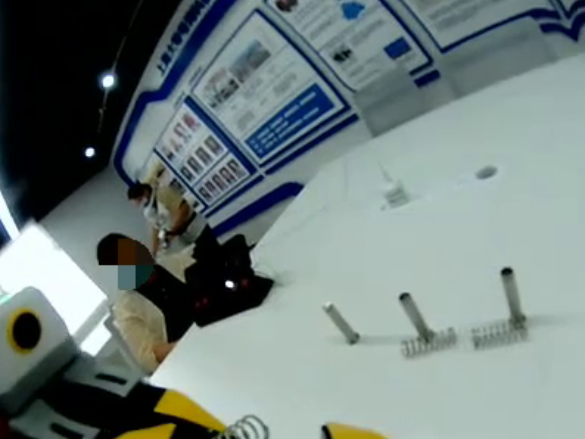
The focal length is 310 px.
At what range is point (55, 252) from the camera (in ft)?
10.96

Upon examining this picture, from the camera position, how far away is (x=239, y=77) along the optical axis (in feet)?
8.04

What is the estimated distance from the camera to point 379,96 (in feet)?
6.07

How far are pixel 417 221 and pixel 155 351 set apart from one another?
0.91 m

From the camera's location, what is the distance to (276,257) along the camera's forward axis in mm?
734

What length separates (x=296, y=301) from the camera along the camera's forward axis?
0.49 m

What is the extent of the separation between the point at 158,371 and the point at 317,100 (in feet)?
7.22

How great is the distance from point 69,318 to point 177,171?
2.44 metres

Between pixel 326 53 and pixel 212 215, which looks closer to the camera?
pixel 326 53

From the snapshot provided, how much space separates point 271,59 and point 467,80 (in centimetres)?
176.6

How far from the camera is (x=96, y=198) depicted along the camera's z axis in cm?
401.0

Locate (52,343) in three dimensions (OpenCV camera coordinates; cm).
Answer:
(-14.6, 7.0, 13.5)

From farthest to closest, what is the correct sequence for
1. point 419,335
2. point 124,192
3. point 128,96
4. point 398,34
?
point 124,192, point 128,96, point 398,34, point 419,335

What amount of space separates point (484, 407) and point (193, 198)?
3.94m

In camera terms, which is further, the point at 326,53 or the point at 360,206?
the point at 326,53

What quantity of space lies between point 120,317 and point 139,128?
3.16 meters

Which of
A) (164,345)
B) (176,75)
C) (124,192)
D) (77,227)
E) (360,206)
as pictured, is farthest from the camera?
(124,192)

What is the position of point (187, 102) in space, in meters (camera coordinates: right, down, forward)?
(-1.002, -1.230, 2.864)

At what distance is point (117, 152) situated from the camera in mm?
3995

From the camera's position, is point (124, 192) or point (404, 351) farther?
point (124, 192)

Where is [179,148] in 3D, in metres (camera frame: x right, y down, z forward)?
(-1.274, -0.871, 3.364)

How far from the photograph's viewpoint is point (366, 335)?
0.32 metres

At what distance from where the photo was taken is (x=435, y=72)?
1.74m
